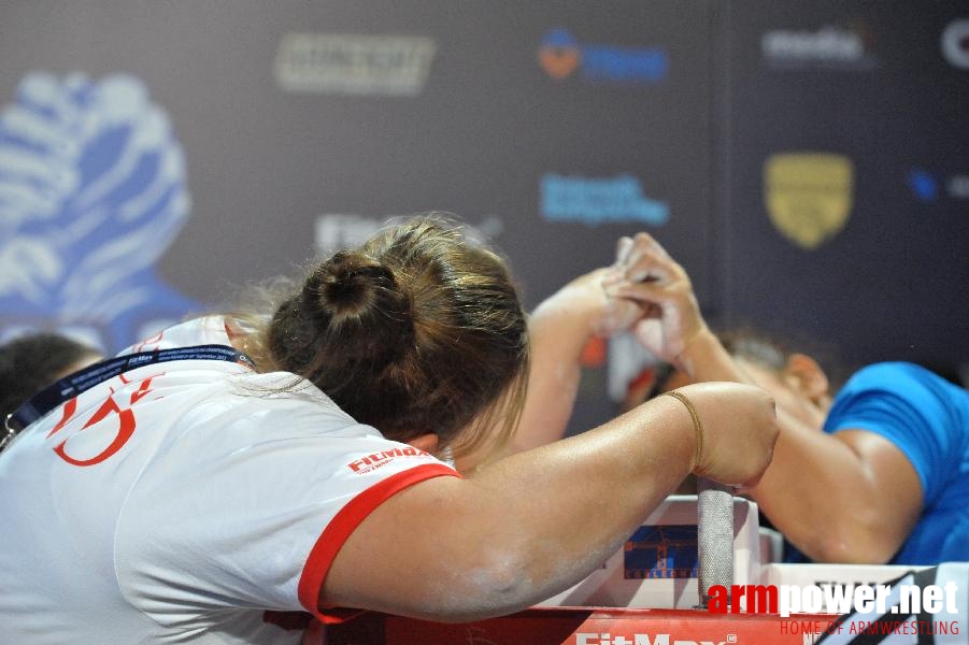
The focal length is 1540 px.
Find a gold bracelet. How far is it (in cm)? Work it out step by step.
Position in the image: (695, 423)
Opposite edges: (674, 390), (699, 464)
Size in pixels = sqrt((699 - 674)^2 + (464 - 390)^2) = 78 px
Physical size: about 6.0 cm
Depth = focal length * physical size / size in pixels = 1540 * 6.0 / 78 = 118.5 cm
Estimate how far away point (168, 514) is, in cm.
110.5
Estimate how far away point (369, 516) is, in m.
1.079
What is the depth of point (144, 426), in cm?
116.7
